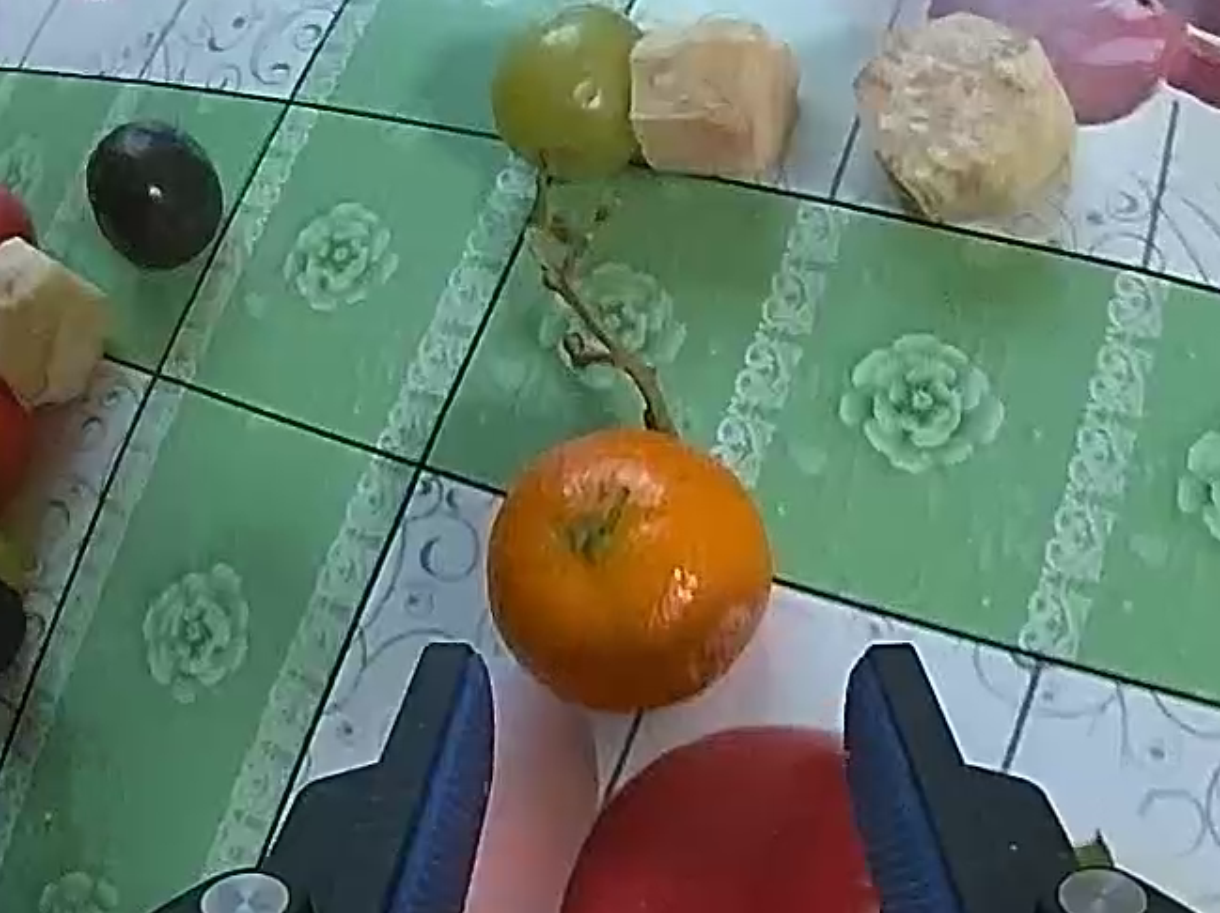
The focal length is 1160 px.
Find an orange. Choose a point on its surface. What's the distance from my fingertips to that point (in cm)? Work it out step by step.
Where the fingertips would meet: at (657, 705), depth ≈ 12.9 cm
Orange: at (623, 575), depth ≈ 13.5 cm
Forward = object depth - fingertip depth = 13.5 - 12.9 = 0.6 cm
Right of the fingertips ≈ -0.4 cm
Down from the fingertips ≈ -1.4 cm
Total distance = sqrt(forward^2 + right^2 + down^2) = sqrt(0.6^2 + (-0.4)^2 + (-1.4)^2) = 1.6 cm
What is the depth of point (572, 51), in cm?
17.3
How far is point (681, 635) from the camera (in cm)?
13.5
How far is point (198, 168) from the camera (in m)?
0.198
